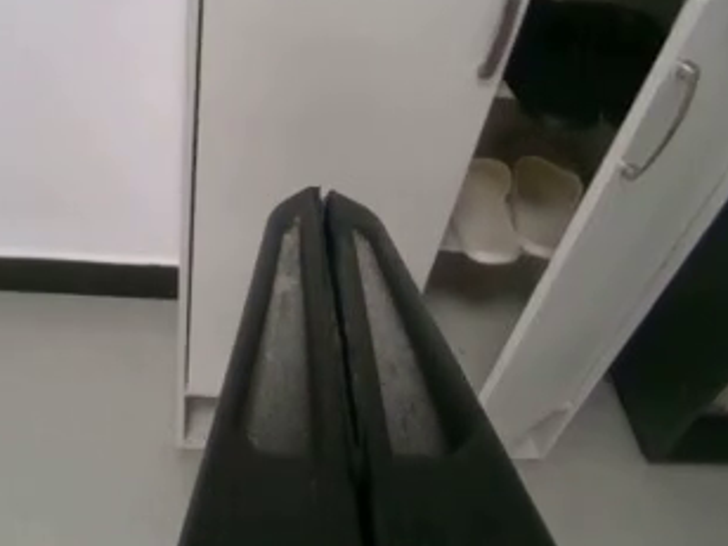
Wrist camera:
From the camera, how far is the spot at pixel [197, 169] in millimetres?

694 mm

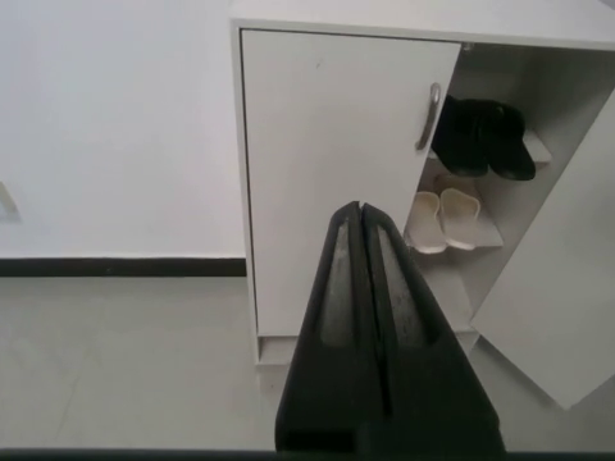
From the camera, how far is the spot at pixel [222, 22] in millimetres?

735 mm

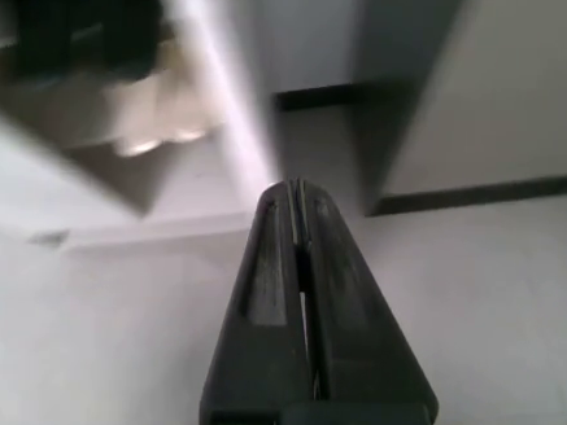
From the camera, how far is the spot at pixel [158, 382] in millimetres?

979 mm

